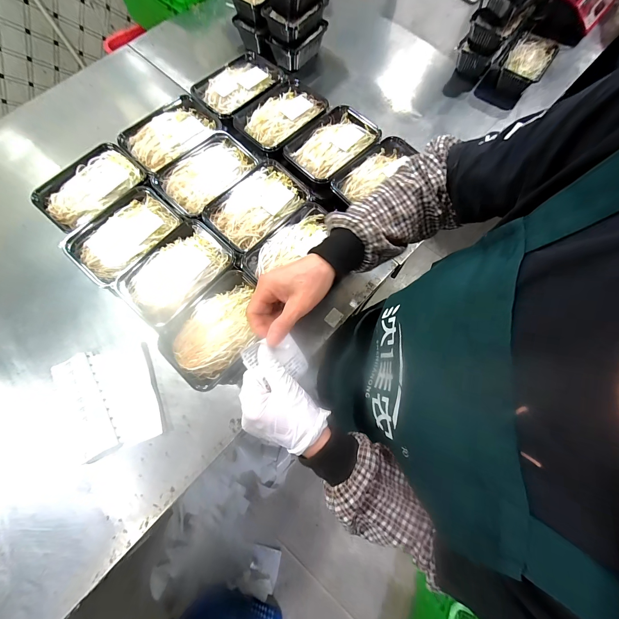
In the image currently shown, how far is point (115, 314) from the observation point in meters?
0.65

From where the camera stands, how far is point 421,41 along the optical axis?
0.96 m

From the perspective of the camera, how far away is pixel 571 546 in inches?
5.64

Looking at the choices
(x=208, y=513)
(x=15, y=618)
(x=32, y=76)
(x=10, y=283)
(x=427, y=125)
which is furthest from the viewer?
(x=32, y=76)

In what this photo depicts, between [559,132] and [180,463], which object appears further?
[180,463]

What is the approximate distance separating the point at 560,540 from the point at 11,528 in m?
0.87

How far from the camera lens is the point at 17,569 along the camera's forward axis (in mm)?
518

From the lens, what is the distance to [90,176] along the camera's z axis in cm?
53.4

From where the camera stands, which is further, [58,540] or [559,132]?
[58,540]

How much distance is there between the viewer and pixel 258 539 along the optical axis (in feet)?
4.02

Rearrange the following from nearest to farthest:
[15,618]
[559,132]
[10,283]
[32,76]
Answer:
[559,132]
[15,618]
[10,283]
[32,76]

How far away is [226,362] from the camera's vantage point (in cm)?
43.9

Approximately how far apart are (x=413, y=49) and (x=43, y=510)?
5.437 feet

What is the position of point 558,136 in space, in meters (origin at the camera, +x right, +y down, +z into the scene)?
(0.178, -0.124, 0.199)

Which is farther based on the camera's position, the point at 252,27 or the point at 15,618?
the point at 252,27

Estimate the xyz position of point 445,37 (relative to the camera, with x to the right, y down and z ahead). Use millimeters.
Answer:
(464, -928, 946)

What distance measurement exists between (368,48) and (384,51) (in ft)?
0.20

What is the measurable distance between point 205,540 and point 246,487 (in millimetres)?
250

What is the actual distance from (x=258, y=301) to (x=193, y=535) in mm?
1410

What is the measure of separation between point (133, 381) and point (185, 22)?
128.2 centimetres

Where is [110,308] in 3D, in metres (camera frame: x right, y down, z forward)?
(-0.470, -0.002, 0.655)

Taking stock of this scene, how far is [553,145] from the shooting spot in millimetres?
200

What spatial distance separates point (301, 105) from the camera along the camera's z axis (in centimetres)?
58.1
